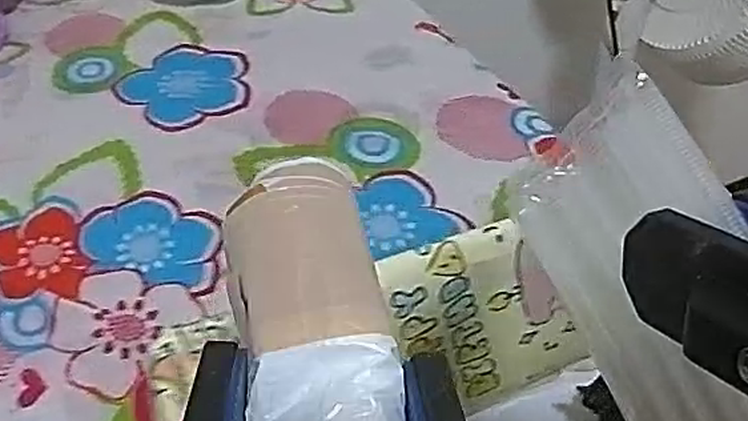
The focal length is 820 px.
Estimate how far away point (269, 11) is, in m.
0.565
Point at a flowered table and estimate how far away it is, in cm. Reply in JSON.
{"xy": [95, 161], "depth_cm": 43.6}
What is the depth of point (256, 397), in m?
0.113
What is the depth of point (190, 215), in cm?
39.9
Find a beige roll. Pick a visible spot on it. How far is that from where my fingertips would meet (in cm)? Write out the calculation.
Where the fingertips would meet: at (313, 372), depth ≈ 13.1 cm
Beige roll: at (308, 281), depth ≈ 12.2 cm
Ahead = object depth - fingertip depth = 12.2 - 13.1 = -0.9 cm
Right of the fingertips ≈ -0.1 cm
Down from the fingertips ≈ -1.6 cm
Straight-line distance = √(ahead² + right² + down²) = √((-0.9)² + (-0.1)² + (-1.6)²) = 1.8 cm
